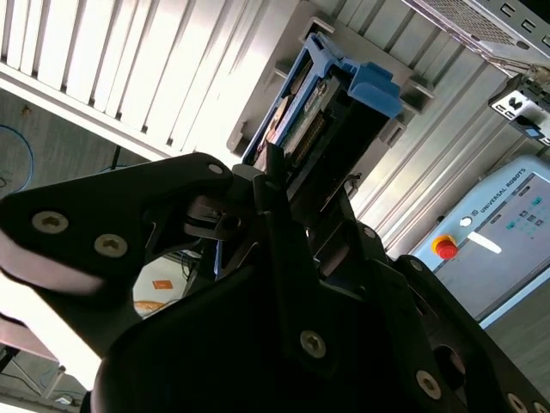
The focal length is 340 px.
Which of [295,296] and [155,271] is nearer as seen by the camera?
[295,296]

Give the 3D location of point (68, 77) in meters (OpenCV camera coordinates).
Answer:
(-0.284, -0.175, 0.465)

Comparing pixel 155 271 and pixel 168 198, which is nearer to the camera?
pixel 168 198

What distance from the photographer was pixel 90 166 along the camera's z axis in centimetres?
146.4

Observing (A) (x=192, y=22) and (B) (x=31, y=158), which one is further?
(B) (x=31, y=158)

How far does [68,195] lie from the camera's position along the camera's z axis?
0.076m

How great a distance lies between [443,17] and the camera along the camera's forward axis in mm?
354

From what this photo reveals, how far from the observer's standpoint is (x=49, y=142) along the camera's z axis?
55.65 inches

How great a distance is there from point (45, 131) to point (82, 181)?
5.286 feet

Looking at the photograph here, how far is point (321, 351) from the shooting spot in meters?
0.067

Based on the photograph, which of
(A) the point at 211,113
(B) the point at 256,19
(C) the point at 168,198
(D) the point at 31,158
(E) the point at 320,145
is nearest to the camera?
(C) the point at 168,198

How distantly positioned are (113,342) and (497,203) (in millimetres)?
553

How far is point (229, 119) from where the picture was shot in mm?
483

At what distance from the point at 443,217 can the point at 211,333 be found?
0.537 meters

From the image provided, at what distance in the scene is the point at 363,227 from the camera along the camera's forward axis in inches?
5.04

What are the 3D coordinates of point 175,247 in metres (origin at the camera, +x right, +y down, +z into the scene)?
(-0.030, 0.013, 0.105)

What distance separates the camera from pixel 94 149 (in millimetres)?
1421

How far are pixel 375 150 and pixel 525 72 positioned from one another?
0.651ft

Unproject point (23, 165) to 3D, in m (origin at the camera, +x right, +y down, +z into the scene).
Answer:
(-1.100, -0.171, 1.479)

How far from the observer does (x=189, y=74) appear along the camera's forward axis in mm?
454

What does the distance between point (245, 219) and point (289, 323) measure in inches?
1.98

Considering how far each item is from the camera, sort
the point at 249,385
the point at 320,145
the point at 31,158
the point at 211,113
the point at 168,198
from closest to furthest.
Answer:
the point at 249,385, the point at 168,198, the point at 320,145, the point at 211,113, the point at 31,158

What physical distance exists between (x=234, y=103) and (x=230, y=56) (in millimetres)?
61
